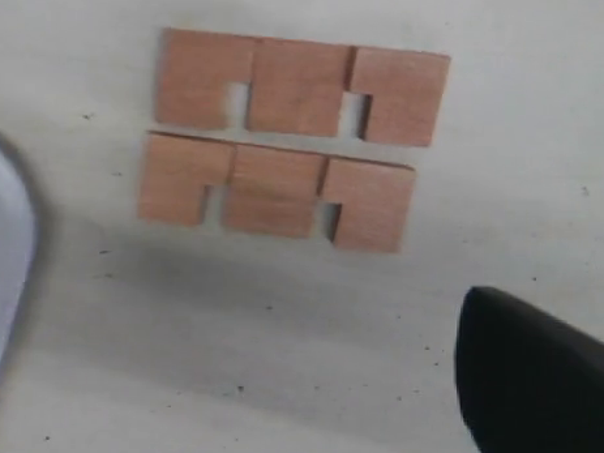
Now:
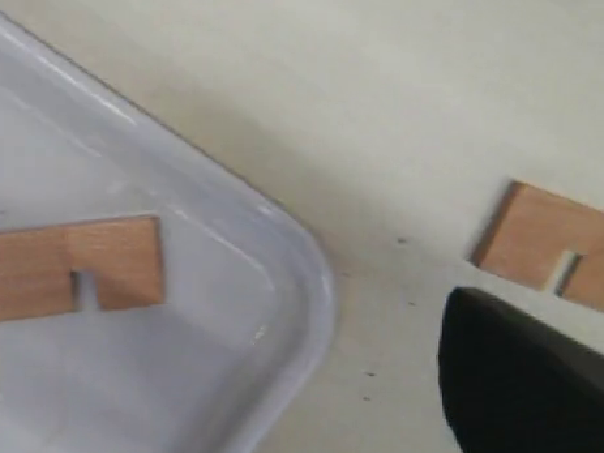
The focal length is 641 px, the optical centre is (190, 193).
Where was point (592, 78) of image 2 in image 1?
out of view
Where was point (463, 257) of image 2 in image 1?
[149, 116]
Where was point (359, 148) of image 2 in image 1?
[8, 40]
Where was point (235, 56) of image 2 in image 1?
out of view
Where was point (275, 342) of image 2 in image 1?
out of view
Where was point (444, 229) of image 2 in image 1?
[117, 97]
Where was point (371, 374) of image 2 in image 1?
[102, 255]
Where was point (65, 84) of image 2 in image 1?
out of view
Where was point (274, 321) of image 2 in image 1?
out of view
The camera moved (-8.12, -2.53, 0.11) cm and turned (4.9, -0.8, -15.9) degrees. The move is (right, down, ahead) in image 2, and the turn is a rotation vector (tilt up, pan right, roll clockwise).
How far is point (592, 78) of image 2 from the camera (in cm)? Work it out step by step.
Same point in image 1: out of view, so can't triangulate
Depth ≈ 16.8 cm
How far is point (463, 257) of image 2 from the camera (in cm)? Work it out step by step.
Same point in image 1: (149, 116)
Lens distortion: small
Corrected for the turn = (149, 116) rotated by (-4.9, 0.8, 15.9) degrees = (173, 164)
Disparity in x = 173 - 463 = -290 px
Pixels from centre = 173 - 190 = -17 px
Depth = (focal length * move right - pixels from centre * move ahead) / disparity = (641 * (-8.12) - (-17) * 0.11) / (-290) = (-5204.92 - (-1.87)) / (-290) = -5203.05 / (-290) = 17.9 cm
